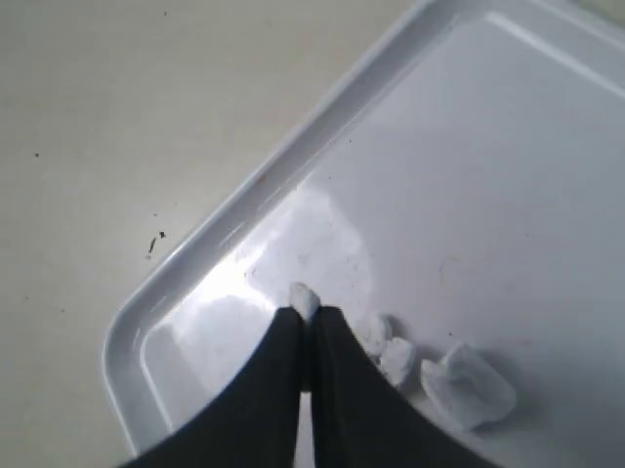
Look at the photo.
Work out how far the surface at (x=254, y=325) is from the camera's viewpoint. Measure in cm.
20.9 centimetres, roughly.
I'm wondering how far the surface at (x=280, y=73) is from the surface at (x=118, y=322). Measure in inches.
It comes to 5.8 inches.
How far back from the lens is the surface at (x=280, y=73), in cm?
Roughly 24.8 centimetres from the viewpoint.
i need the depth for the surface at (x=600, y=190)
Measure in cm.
Around 16.1 centimetres.
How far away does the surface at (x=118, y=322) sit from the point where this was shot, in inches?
9.4 inches.
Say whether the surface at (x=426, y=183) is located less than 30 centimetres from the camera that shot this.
Yes.
